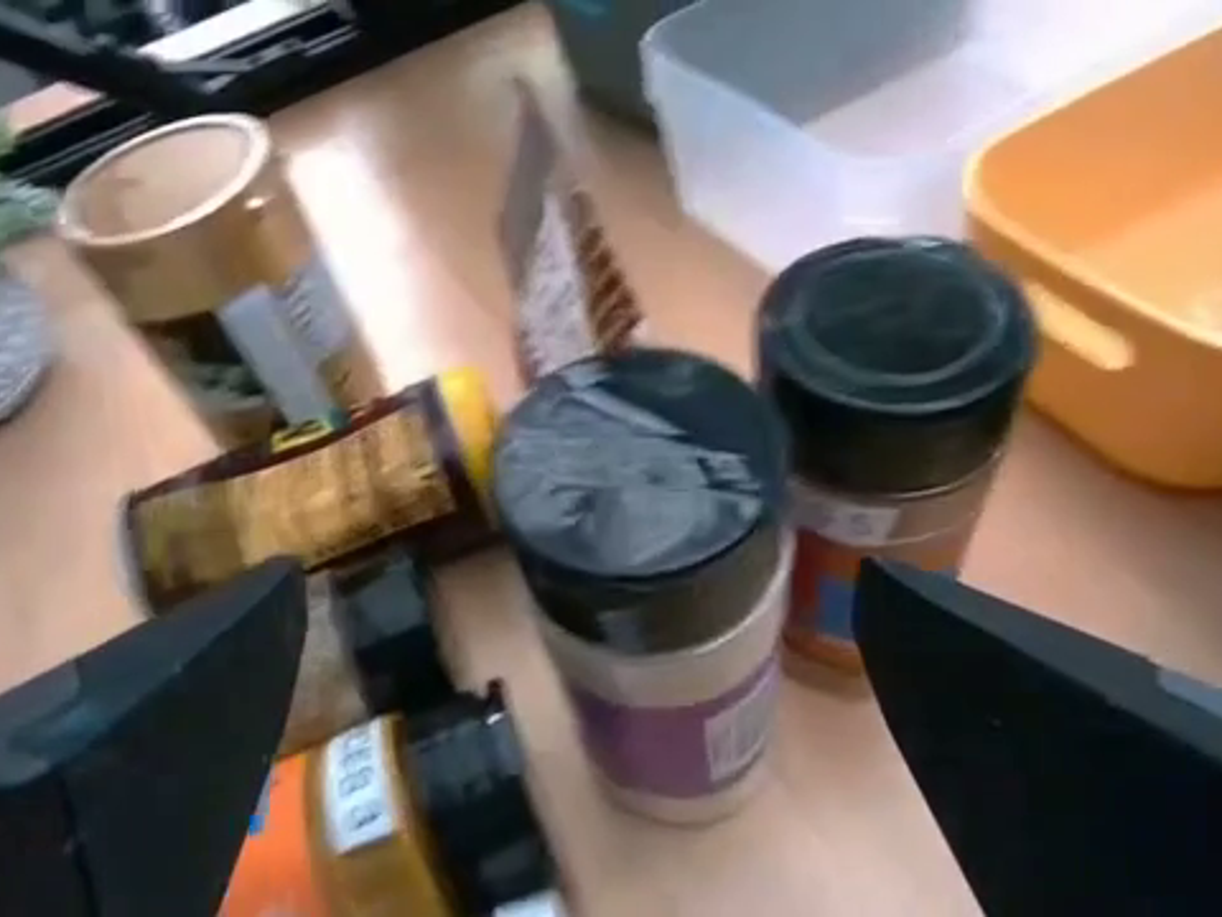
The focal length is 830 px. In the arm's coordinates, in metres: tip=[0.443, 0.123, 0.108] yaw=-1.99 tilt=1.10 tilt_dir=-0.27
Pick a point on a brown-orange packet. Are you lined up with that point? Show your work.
Brown-orange packet: at (553, 243)
Where the gripper would land if it went straight down: (610, 651)
Error right in the picture ≈ -0.004 m
Error up in the picture ≈ 0.098 m
Picture right, in the arm's axes = (cos(yaw), sin(yaw)) = (cos(-1.99), sin(-1.99)) = (-0.407, -0.913)
Picture up, in the arm's axes = (-sin(yaw), cos(yaw)) = (0.913, -0.407)
Move = error right · picture right + error up · picture up = -0.004 · (-0.407, -0.913) + 0.098 · (0.913, -0.407) = (0.091, -0.036) m
Goal = tip + move = (0.443, 0.123) + (0.091, -0.036) = (0.534, 0.087) m
Distance to move = √(0.091² + (-0.036)²) = 0.098 m
Lined up (within 0.02 m)? 0.098 ≥ 0.02, so no
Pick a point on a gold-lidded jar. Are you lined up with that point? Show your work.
Gold-lidded jar: at (199, 217)
Where the gripper would land if it went straight down: (610, 651)
Error right in the picture ≈ -0.087 m
Error up in the picture ≈ 0.116 m
Picture right, in the arm's axes = (cos(yaw), sin(yaw)) = (cos(-1.99), sin(-1.99)) = (-0.407, -0.913)
Picture up, in the arm's axes = (-sin(yaw), cos(yaw)) = (0.913, -0.407)
Move = error right · picture right + error up · picture up = -0.087 · (-0.407, -0.913) + 0.116 · (0.913, -0.407) = (0.141, 0.032) m
Goal = tip + move = (0.443, 0.123) + (0.141, 0.032) = (0.584, 0.155) m
Distance to move = √(0.141² + 0.032²) = 0.145 m
Lined up (within 0.02 m)? 0.145 ≥ 0.02, so no
